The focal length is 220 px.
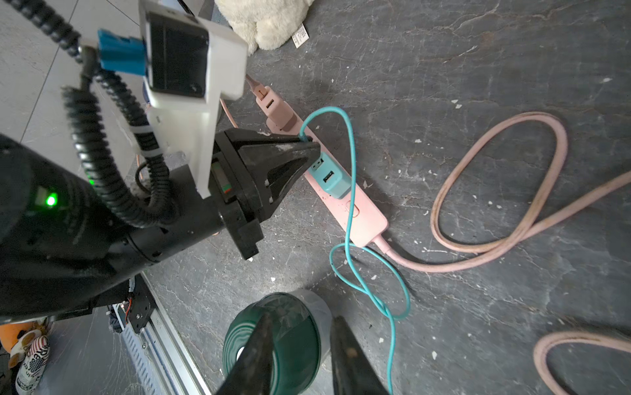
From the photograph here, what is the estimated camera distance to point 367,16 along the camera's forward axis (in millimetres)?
321

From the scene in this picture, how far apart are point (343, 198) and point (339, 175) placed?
48 mm

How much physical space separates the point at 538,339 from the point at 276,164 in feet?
0.868

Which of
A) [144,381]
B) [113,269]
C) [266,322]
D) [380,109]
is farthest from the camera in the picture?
[144,381]

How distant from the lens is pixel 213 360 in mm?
352

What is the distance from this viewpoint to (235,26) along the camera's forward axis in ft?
1.235

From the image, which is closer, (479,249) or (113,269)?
(113,269)

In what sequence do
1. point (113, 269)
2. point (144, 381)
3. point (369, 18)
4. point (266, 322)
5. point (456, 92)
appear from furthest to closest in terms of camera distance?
point (144, 381)
point (369, 18)
point (456, 92)
point (113, 269)
point (266, 322)

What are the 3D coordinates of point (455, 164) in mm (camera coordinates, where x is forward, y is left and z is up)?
(240, -165, 34)

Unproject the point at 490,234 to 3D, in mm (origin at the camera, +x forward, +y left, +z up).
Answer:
(216, -183, -33)

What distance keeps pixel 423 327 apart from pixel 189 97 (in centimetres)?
27.8

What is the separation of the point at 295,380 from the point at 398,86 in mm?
320

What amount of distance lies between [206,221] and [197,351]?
1.056 ft

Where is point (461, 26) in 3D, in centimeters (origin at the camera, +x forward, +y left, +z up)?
(26.0, -18.5, 18.7)

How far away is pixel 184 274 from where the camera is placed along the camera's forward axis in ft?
1.366

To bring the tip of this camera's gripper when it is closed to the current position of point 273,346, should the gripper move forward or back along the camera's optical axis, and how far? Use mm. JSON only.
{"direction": "back", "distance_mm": 21}

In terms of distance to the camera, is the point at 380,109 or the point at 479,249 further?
the point at 380,109

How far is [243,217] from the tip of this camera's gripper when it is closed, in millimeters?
85

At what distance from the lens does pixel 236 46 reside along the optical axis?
4.36 inches

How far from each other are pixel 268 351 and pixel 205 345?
1.223ft

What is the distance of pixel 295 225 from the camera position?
0.322m

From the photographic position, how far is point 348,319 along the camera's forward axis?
0.266 metres

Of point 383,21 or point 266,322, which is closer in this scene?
point 266,322

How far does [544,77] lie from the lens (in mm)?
217

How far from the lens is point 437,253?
234 millimetres

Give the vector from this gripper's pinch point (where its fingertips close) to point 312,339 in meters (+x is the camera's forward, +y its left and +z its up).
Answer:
(0.119, -0.008, -0.077)

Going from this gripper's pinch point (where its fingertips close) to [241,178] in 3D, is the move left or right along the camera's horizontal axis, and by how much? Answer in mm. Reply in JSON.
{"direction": "left", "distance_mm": 46}
